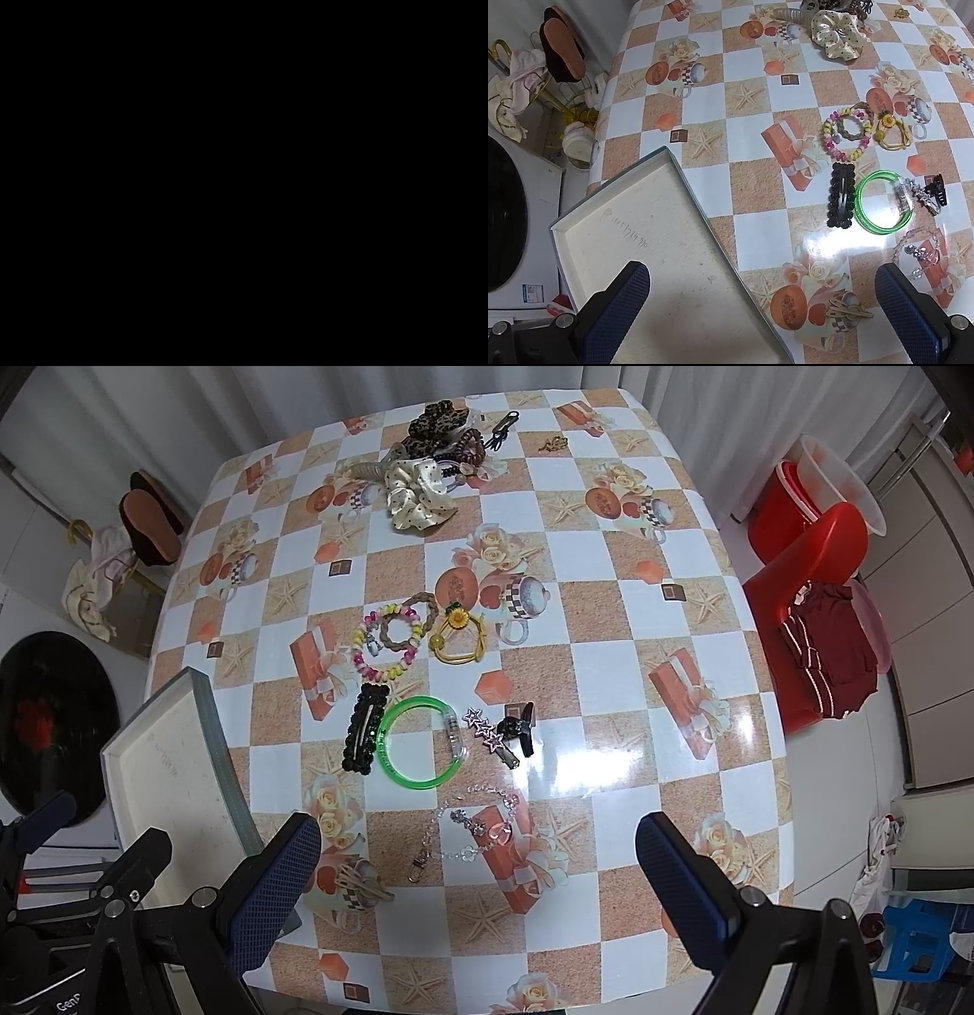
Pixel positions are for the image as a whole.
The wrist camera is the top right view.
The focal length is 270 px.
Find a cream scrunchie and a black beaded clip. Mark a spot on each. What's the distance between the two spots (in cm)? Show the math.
Cream scrunchie: at (839, 35), depth ≈ 35.2 cm
Black beaded clip: at (841, 198), depth ≈ 30.7 cm
Offset across the image ≈ 24.6 cm
Depth offset = 35.2 - 30.7 = 4.5 cm
Distance = sqrt(offset across the image^2 + depth offset^2) = sqrt(24.6^2 + 4.5^2) = 25.0 cm
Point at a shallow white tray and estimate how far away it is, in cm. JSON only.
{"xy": [614, 207], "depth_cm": 32.1}
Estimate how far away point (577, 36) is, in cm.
65.5
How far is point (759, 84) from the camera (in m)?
0.372
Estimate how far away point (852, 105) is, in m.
0.352
